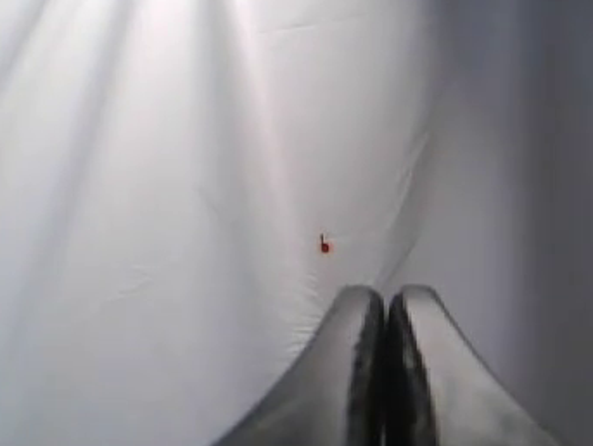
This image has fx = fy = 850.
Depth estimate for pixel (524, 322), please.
40 inches.
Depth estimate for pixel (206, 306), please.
40 inches.
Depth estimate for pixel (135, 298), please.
40 inches.
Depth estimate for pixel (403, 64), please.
41 inches.
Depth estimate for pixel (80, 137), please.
40 inches.
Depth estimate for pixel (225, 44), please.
41 inches.
